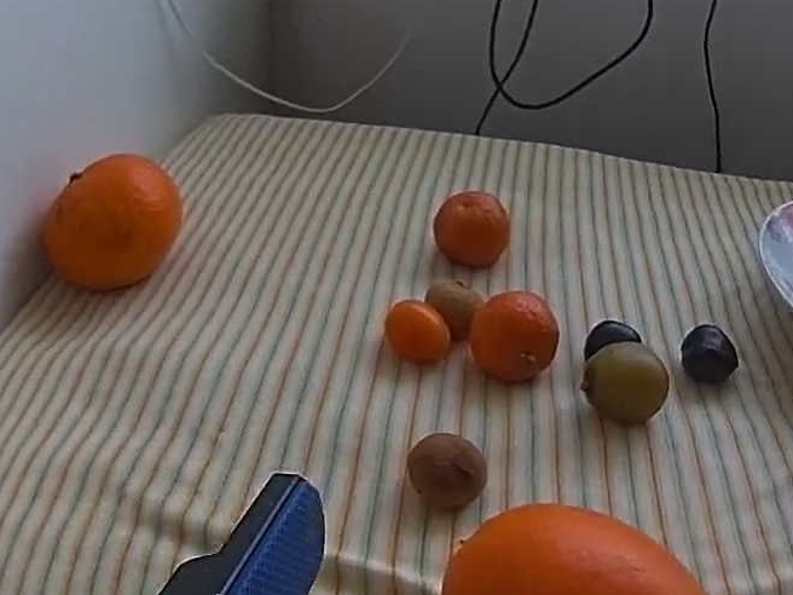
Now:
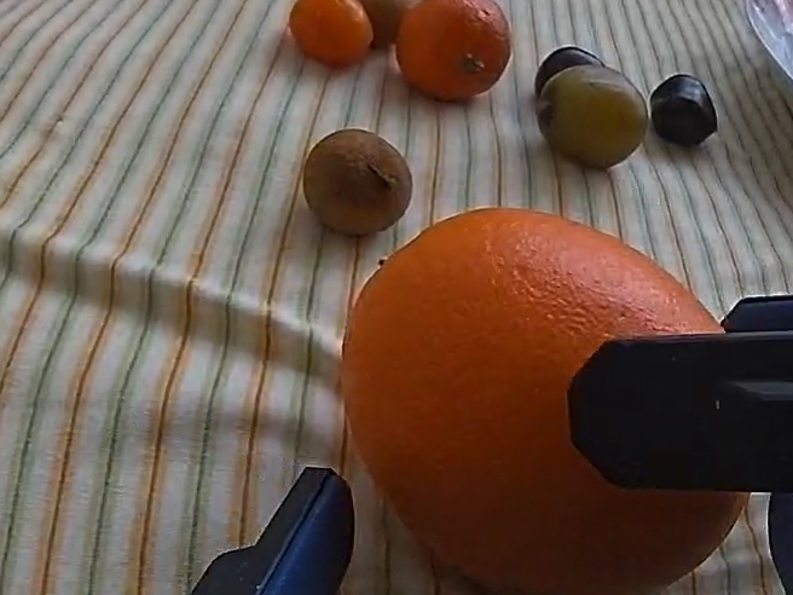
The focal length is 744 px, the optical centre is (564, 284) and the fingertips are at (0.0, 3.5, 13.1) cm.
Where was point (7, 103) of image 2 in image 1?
[178, 416]
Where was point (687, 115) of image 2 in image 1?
[711, 360]
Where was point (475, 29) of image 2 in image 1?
[527, 328]
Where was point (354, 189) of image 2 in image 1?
[445, 479]
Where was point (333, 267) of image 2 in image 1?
[436, 533]
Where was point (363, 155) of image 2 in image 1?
[448, 455]
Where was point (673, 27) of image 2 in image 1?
[707, 263]
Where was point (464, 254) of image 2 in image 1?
[522, 540]
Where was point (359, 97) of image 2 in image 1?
[446, 390]
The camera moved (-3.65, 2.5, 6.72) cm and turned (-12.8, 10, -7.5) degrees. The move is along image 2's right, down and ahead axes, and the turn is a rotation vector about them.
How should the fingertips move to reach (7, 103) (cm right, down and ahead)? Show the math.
Match in image 1: (178, 416)
Lens distortion: too large to triangulate
Estimated depth ~ 16.2 cm
Right of the camera ~ -15.7 cm
Down from the camera ~ -5.1 cm
From the fingertips = (right, down, depth) - fingertips = (-15.7, -5.1, 16.2) - (0.0, 3.5, 13.1) = (-15.7, -8.6, 3.1) cm
Between the fingers? no
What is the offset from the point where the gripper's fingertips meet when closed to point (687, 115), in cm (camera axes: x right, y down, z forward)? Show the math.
Match in image 1: (711, 360)
Lens distortion: small
With the camera's turn undone = (711, 360) rotated by (12.8, -10, 7.5) degrees = (579, 203)
Shift in x = 579 - 687 = -108 px
Pixels from centre = 579 - 564 = 15 px
Depth = (focal length * move right - pixels from centre * move ahead) / shift = (744 * (-3.65) - 15 * 6.72) / (-108) = (-2715.6 - 100.8) / (-108) = -2816.4 / (-108) = 26.1 cm
Right of the camera ~ 4.4 cm
Down from the camera ~ -6.1 cm
From the fingertips = (right, down, depth) - fingertips = (4.4, -6.1, 26.1) - (0.0, 3.5, 13.1) = (4.4, -9.6, 13.0) cm
Between the fingers? no
